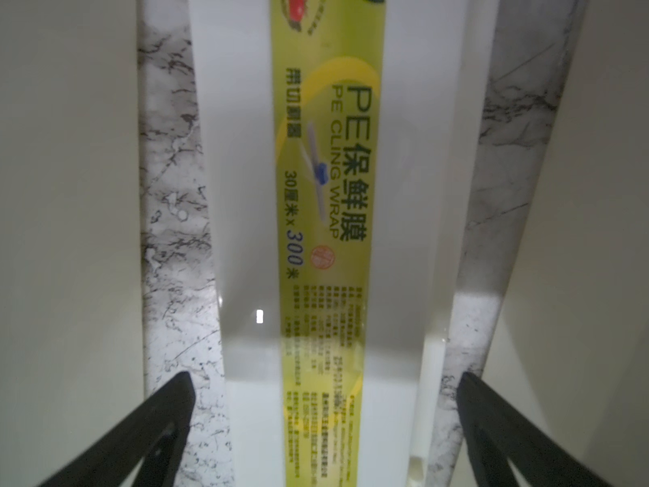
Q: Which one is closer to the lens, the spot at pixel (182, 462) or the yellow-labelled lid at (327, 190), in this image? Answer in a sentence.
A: Of the spot at pixel (182, 462) and the yellow-labelled lid at (327, 190), the shallower in depth is the yellow-labelled lid at (327, 190).
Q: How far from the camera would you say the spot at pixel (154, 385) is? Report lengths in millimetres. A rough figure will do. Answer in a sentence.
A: Measured from the camera, the spot at pixel (154, 385) is 151 millimetres away.
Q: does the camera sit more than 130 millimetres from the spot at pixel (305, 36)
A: no
